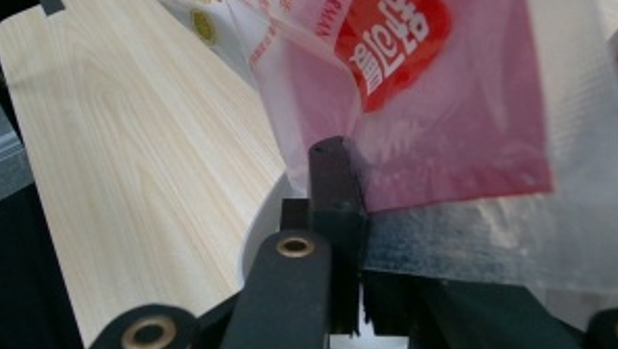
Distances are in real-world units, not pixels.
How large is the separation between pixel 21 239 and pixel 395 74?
0.402 meters

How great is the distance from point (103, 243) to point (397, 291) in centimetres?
25.0

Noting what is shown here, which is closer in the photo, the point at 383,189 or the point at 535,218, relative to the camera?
the point at 535,218

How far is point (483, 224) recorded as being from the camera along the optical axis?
2.68 inches

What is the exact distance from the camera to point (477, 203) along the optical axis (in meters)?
0.068

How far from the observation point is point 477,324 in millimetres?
62

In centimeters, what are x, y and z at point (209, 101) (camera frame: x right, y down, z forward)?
(-7.7, -5.7, 35.1)

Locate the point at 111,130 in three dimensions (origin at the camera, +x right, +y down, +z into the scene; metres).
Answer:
(-0.151, -0.034, 0.347)

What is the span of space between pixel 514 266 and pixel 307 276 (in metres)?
0.030

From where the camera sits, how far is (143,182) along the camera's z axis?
311mm

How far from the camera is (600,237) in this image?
0.057 meters

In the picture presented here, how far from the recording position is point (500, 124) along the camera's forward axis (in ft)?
0.203

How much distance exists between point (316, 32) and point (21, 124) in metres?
0.353

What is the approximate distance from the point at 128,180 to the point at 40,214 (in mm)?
141

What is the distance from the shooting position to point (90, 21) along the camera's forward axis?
449mm

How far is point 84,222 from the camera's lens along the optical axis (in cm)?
29.7

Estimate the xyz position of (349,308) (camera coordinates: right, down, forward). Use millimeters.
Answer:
(8, 25, 86)

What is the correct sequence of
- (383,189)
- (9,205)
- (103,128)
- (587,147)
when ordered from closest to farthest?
(587,147)
(383,189)
(103,128)
(9,205)

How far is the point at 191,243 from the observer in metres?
0.277

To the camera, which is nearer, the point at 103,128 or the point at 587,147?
the point at 587,147

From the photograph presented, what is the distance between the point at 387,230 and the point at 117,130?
12.26 inches

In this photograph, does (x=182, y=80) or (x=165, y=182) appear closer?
(x=165, y=182)

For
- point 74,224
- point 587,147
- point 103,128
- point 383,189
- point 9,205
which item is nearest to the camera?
point 587,147
